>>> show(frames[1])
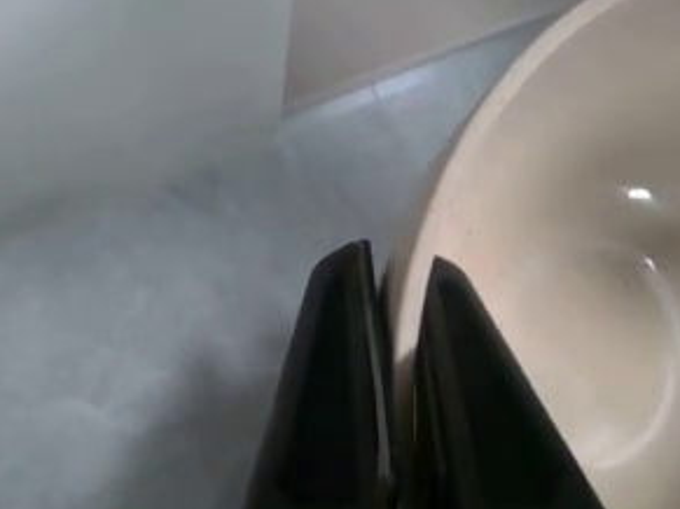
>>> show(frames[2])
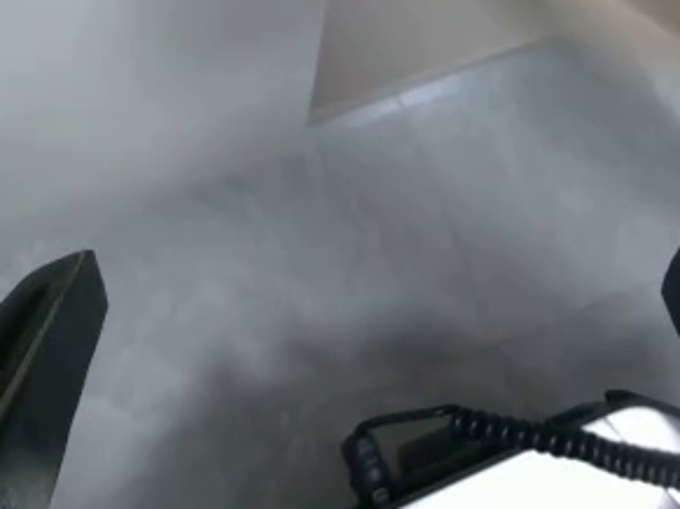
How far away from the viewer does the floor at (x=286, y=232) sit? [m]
0.709

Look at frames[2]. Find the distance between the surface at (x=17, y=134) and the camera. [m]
0.392

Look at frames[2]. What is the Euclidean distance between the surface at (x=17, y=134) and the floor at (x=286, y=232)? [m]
0.340

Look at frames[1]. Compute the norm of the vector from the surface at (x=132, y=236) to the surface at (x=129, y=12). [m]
0.382

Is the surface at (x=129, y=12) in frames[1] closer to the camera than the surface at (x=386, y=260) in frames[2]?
yep

